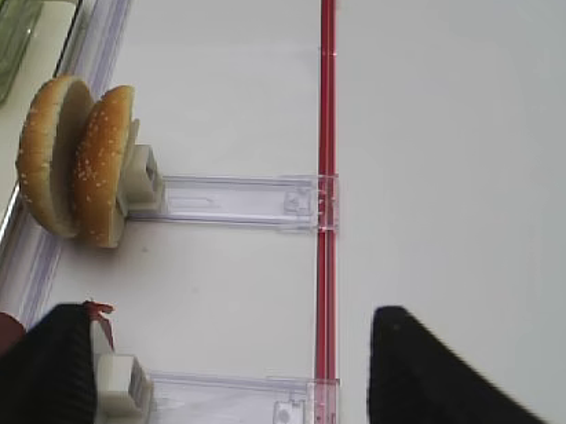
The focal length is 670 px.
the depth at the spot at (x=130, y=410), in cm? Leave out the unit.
10.7
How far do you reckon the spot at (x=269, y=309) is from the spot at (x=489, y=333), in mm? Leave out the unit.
116
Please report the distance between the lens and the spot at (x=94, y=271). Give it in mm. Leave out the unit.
388
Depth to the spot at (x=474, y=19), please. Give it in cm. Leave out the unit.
50.8
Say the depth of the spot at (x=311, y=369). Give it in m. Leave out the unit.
0.356
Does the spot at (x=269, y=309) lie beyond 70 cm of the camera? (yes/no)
no
